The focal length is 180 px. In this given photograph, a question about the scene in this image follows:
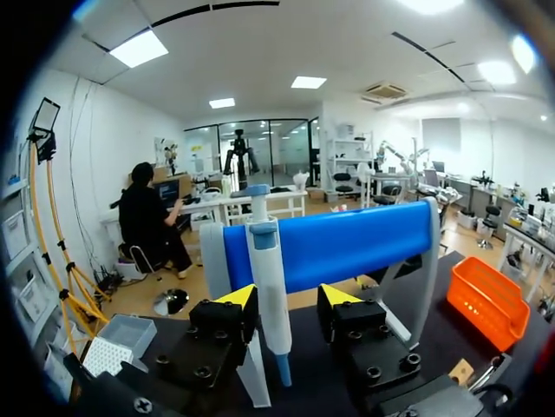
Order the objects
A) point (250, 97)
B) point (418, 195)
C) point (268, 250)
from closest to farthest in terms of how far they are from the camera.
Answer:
point (268, 250) < point (418, 195) < point (250, 97)

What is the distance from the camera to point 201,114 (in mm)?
4357

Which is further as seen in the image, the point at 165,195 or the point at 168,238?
the point at 165,195

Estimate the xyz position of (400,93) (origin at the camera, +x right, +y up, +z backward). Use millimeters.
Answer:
(2430, 2655, -2702)

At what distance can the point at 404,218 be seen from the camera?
0.19 m

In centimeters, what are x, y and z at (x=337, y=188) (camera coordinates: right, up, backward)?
(88.2, 49.3, -306.5)

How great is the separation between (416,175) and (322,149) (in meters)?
2.84

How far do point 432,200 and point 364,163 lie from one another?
2.85 meters

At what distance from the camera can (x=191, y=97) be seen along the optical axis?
296.3cm

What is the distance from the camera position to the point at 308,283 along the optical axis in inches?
6.55

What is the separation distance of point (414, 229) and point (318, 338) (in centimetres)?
26.7

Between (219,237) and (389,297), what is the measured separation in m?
0.43

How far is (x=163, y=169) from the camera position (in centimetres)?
303.8

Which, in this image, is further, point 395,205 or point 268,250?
point 395,205

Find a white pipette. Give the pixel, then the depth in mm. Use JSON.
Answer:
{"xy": [271, 294], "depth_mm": 128}

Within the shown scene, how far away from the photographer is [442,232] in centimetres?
217.1

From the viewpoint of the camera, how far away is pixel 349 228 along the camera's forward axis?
174 millimetres

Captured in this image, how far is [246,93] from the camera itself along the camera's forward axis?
11.210ft
